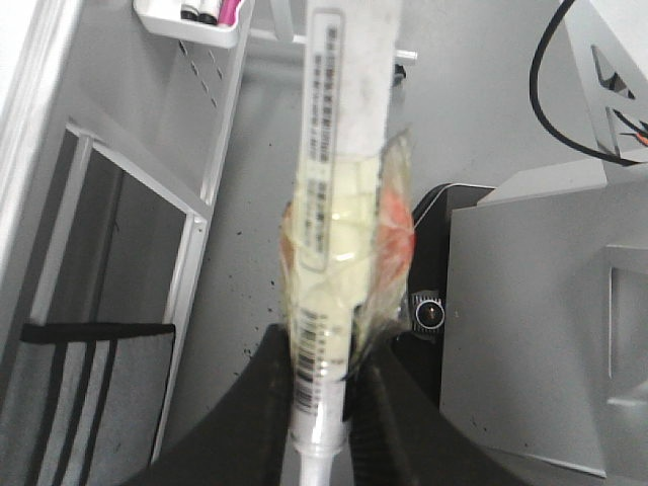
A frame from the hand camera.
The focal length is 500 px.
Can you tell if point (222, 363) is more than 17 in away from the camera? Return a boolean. true
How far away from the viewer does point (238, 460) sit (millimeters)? roughly 65 mm
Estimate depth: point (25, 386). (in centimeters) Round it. roughly 33 cm
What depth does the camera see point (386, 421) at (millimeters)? roughly 77 mm
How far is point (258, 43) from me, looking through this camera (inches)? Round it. roughly 43 in
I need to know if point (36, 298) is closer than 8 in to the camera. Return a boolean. false
